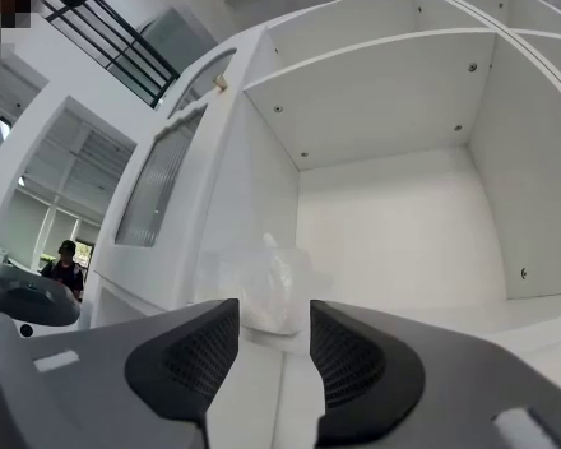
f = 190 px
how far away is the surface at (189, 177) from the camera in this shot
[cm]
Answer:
Its depth is about 20.7 centimetres.
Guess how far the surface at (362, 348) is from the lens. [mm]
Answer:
Around 67 millimetres.
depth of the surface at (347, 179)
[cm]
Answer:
Looks like 39.4 centimetres.
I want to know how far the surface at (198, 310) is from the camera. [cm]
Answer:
It's about 8.8 centimetres away.
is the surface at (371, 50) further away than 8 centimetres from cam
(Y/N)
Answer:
Y
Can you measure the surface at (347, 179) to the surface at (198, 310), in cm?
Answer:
Roughly 38.3 centimetres.
